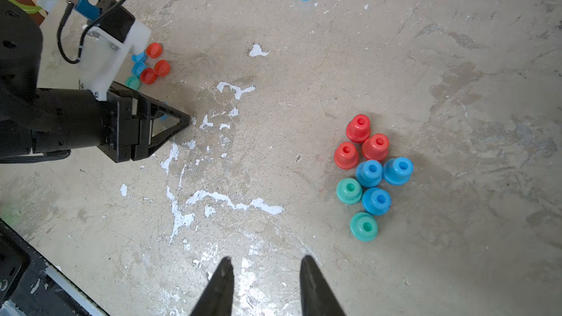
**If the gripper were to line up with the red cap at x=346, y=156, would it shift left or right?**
right

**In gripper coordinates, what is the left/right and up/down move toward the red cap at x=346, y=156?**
8.2 cm to the right; 2.7 cm down

